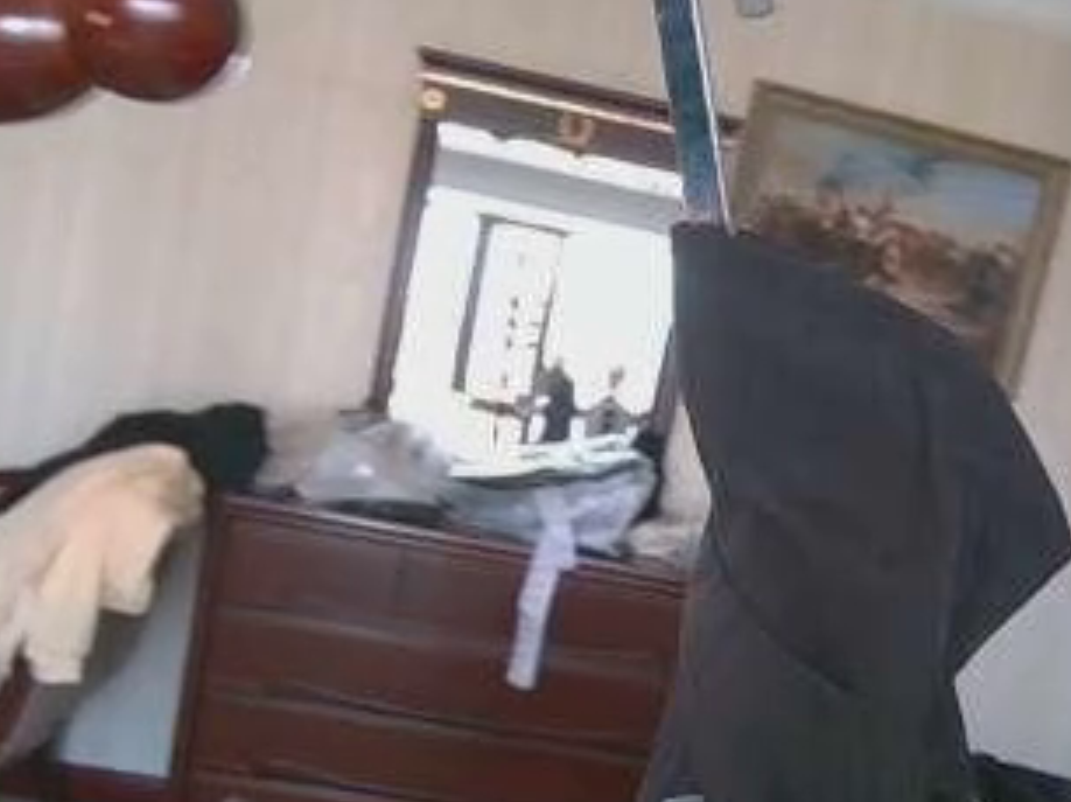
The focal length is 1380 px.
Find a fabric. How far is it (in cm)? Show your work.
Position in the image: (68, 558)
Opposite edges: (30, 499), (144, 608)
Apparent size = sqrt((144 - 30)^2 + (608 - 499)^2) = 158 px
True size: about 29.9 cm
Distance from the camera = focal length * true size / apparent size = 1380 * 29.9 / 158 = 261.2 cm
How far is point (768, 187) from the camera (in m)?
3.336
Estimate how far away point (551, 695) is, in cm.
293.6
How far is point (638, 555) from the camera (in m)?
3.010
